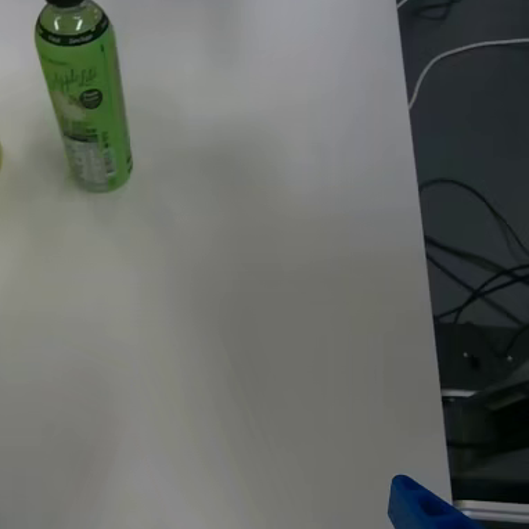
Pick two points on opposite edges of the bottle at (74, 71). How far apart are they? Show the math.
Actual span ≈ 6.0 cm
Edges: (45, 78), (118, 63)
Span in pixels = √((118 − 45)² + (78 − 63)²) = 75 px
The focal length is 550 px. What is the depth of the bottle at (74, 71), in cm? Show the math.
Distance = focal length × actual span / span in pixels = 550 × 6.0 / 75 = 44.0 cm
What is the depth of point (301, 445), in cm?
43.2
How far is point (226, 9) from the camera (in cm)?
66.4
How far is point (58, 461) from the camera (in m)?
0.433
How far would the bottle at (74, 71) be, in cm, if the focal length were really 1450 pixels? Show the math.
Distance = focal length × actual span / span in pixels = 1450 × 6.0 / 75 = 116.0 cm
